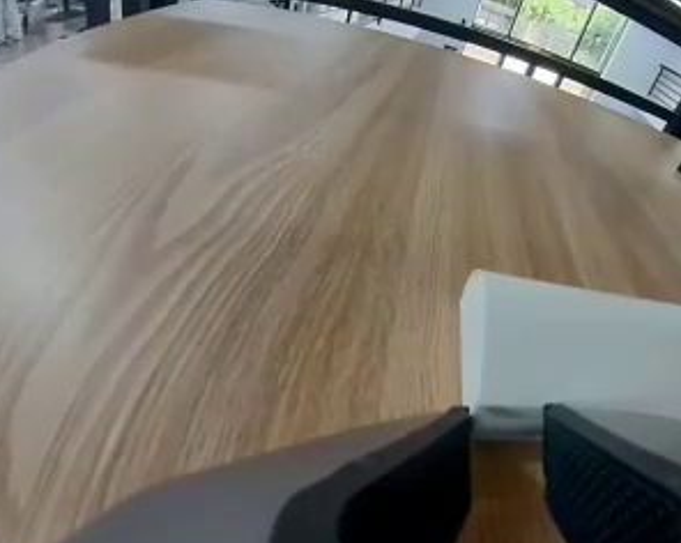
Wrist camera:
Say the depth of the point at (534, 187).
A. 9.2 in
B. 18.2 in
A. 9.2 in
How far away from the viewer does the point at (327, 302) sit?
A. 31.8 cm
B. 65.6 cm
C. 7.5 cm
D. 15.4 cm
D. 15.4 cm
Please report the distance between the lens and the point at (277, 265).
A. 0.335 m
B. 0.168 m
B. 0.168 m
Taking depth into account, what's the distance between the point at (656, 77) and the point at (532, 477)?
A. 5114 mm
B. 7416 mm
B. 7416 mm
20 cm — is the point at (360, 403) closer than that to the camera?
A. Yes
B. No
A. Yes
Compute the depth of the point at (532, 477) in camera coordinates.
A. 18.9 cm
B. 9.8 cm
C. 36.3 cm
B. 9.8 cm
